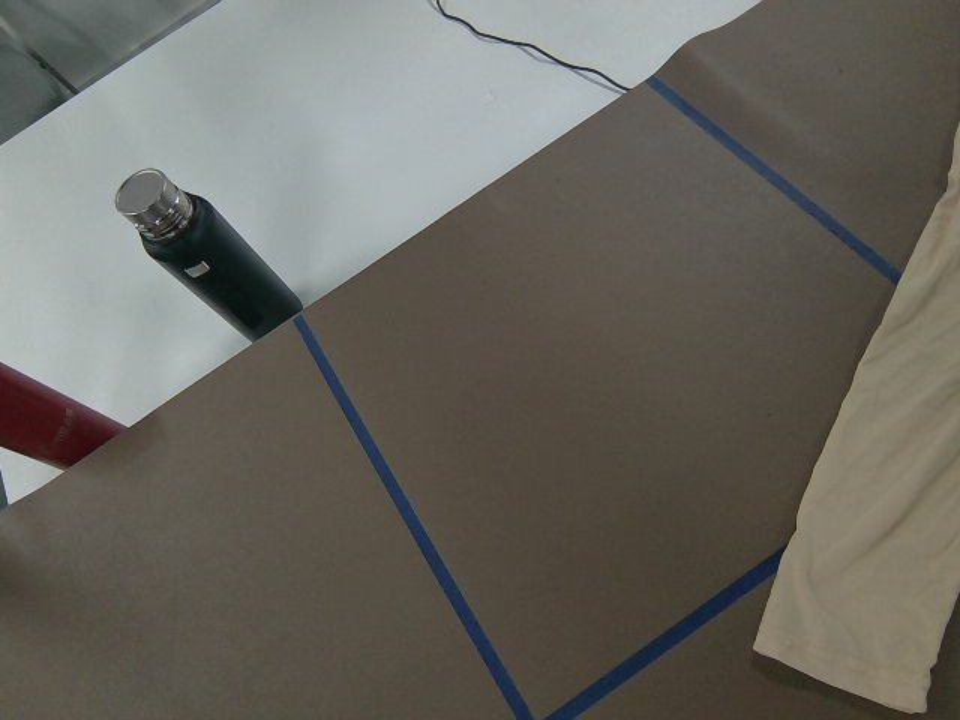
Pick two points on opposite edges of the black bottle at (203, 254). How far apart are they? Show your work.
Actual size ≈ 6.8 cm
Endpoints: (179, 279), (232, 226)
Size in pixels = √((232 - 179)² + (279 - 226)²) = 75 px
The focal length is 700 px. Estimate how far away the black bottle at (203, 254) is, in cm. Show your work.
Depth = focal length · actual size / size in pixels = 700 · 6.8 / 75 = 63.5 cm
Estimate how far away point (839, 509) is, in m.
0.46
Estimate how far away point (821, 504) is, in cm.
46.1
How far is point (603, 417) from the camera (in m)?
0.53
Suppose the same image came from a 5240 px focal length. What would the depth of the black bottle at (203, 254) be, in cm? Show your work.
Depth = focal length · actual size / size in pixels = 5240 · 6.8 / 75 = 475.1 cm
